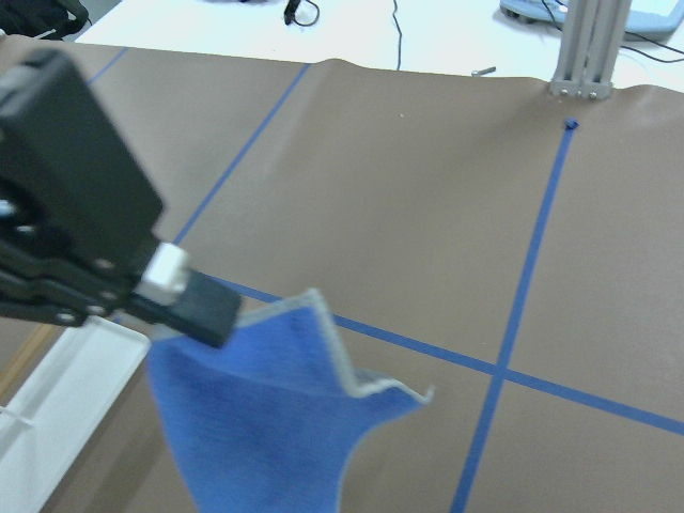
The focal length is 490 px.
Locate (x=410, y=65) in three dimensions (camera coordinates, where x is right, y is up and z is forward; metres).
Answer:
(0.122, 0.342, 0.893)

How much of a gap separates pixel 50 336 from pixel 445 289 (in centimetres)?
44.0

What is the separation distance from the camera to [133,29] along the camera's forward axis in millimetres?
1206

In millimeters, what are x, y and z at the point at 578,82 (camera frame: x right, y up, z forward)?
(280, 205, 587)

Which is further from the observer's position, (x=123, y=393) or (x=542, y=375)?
(x=123, y=393)

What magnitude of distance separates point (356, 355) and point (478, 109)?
1.193 ft

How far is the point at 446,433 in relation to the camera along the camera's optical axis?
41.1 centimetres

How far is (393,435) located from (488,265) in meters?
0.193

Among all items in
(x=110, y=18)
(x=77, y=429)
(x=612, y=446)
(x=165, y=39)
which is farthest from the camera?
(x=110, y=18)

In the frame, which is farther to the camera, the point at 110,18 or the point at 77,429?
the point at 110,18

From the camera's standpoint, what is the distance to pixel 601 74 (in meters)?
0.569

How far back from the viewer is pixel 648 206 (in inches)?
19.62

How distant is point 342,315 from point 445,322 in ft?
0.333

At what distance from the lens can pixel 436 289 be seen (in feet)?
1.619

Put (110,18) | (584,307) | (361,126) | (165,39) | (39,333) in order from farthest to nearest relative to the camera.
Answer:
(110,18) → (165,39) → (361,126) → (39,333) → (584,307)

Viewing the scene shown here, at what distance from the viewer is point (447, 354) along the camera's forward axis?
452 mm

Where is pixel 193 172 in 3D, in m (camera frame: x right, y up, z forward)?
(-0.205, 0.113, 0.678)

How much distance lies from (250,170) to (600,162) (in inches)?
16.56

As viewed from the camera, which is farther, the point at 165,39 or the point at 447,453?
the point at 165,39

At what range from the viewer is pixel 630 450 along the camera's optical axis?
0.376m

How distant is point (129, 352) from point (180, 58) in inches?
22.53

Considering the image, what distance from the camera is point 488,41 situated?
890mm

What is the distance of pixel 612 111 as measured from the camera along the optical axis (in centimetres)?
58.2
